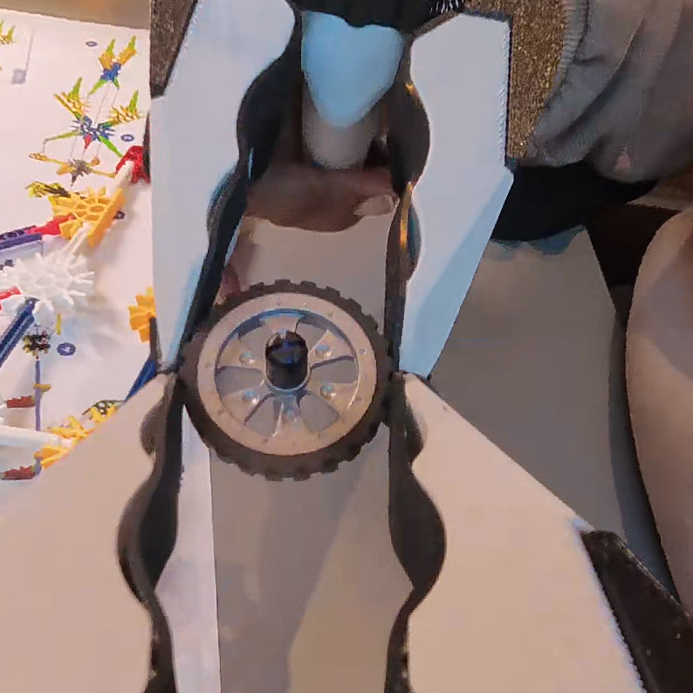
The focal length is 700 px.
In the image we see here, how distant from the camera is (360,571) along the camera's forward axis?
0.736 feet

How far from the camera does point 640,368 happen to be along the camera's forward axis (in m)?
0.290

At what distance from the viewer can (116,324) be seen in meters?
0.278

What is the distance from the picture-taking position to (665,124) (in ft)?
1.169
